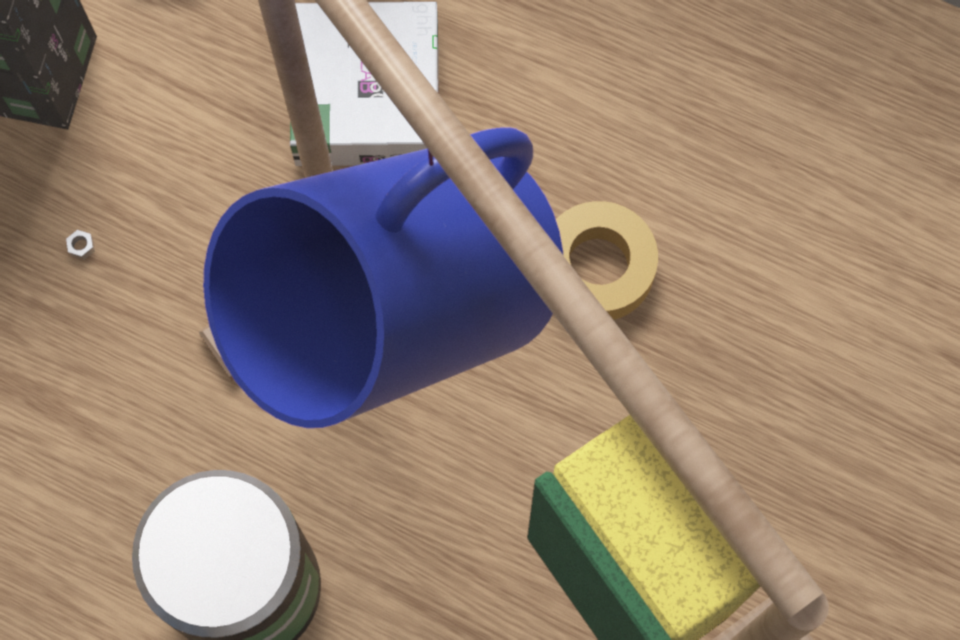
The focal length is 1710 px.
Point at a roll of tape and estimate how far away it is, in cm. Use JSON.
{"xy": [624, 237], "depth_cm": 88.7}
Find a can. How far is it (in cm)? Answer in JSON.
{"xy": [226, 560], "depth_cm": 74.6}
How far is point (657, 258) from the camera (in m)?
0.884
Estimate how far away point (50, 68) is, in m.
0.878
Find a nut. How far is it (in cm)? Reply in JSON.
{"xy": [76, 238], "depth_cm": 90.4}
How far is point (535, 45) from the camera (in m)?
0.941
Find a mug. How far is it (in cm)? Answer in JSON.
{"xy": [413, 265], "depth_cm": 56.1}
